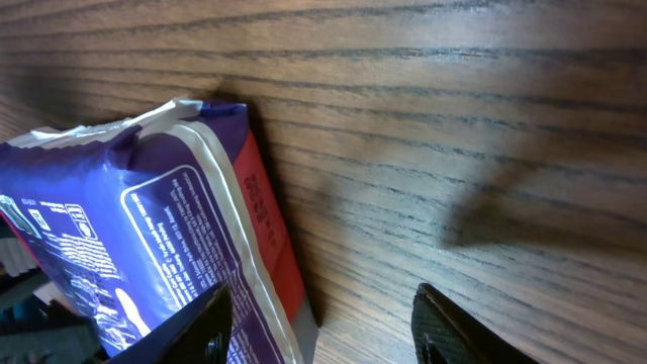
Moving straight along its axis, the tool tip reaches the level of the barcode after 49 millimetres.
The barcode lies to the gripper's left.
